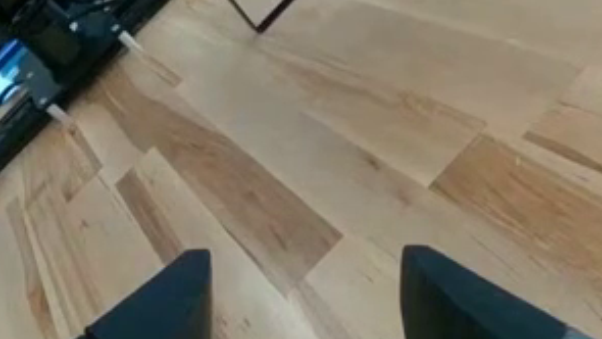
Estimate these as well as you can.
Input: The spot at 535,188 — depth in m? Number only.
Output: 0.294
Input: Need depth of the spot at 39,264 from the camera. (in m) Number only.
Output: 0.505
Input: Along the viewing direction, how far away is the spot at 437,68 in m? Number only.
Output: 0.381
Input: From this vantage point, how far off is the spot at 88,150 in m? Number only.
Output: 0.587
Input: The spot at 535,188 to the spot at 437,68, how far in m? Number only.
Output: 0.112
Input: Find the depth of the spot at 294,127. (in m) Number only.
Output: 0.424
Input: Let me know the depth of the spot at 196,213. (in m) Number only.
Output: 0.428
